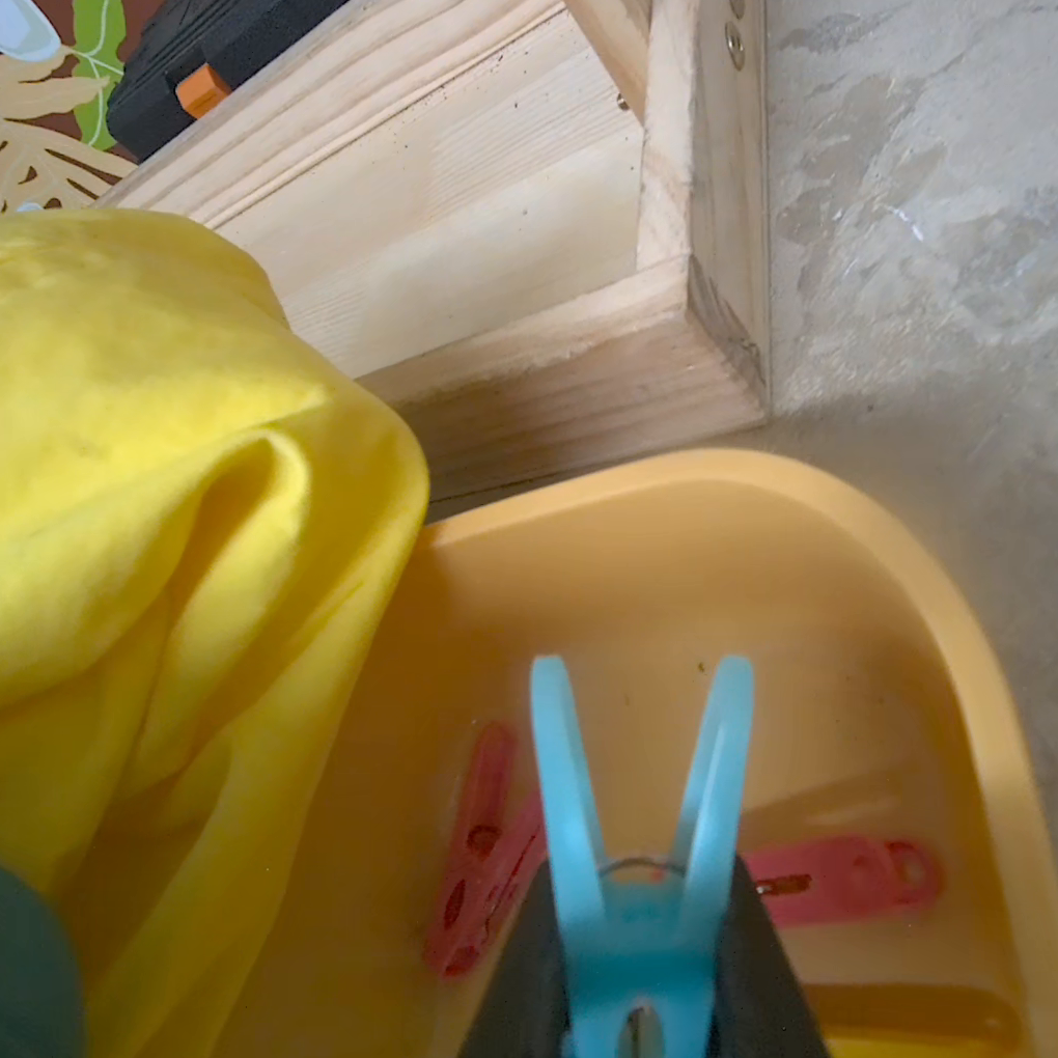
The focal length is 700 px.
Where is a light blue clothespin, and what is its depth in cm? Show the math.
Pixel: (640, 929)
Edges: (553, 890), (729, 889)
Span in pixels = sqrt((729 - 553)^2 + (890 - 889)^2) = 176 px
Real span: about 2.0 cm
Distance = focal length * real span / span in pixels = 700 * 2.0 / 176 = 8.0 cm
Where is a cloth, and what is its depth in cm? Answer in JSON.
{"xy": [31, 514], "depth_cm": 10.5}
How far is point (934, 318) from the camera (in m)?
0.178
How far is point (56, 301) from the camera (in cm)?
11.9
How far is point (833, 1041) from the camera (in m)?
0.124
